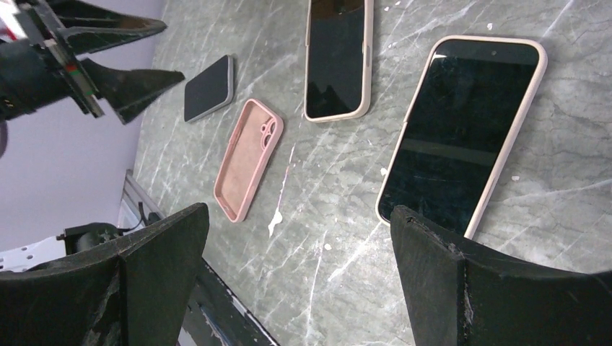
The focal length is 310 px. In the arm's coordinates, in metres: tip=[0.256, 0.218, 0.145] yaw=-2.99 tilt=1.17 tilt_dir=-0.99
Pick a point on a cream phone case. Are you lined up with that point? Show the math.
Cream phone case: at (543, 63)
Where the gripper would land if lowered straight down: (425, 210)
Offset right in the picture ≈ 0.083 m
Offset up in the picture ≈ 0.088 m
Picture right, in the arm's axes = (cos(yaw), sin(yaw)) = (cos(-2.99), sin(-2.99)) = (-0.989, -0.151)
Picture up, in the arm's axes = (-sin(yaw), cos(yaw)) = (0.151, -0.989)
Move = offset right × picture right + offset up × picture up = 0.083 × (-0.989, -0.151) + 0.088 × (0.151, -0.989) = (-0.069, -0.100) m
New position = tip + move = (0.256, 0.218) + (-0.069, -0.100) = (0.187, 0.118) m
Distance to move = √((-0.069)² + (-0.100)²) = 0.121 m
Lined up (within 0.02 m)? 0.121 ≥ 0.02, so no
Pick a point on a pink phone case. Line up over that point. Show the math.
Pink phone case: at (255, 135)
Where the gripper would land if lowered straight down: (425, 210)
Offset right in the picture ≈ -0.212 m
Offset up in the picture ≈ 0.094 m
Picture right, in the arm's axes = (cos(yaw), sin(yaw)) = (cos(-2.99), sin(-2.99)) = (-0.989, -0.151)
Picture up, in the arm's axes = (-sin(yaw), cos(yaw)) = (0.151, -0.989)
Move = offset right × picture right + offset up × picture up = -0.212 × (-0.989, -0.151) + 0.094 × (0.151, -0.989) = (0.224, -0.061) m
New position = tip + move = (0.256, 0.218) + (0.224, -0.061) = (0.480, 0.157) m
Distance to move = √(0.224² + (-0.061)²) = 0.232 m
Lined up already (within 0.02 m)? 0.232 ≥ 0.02, so no
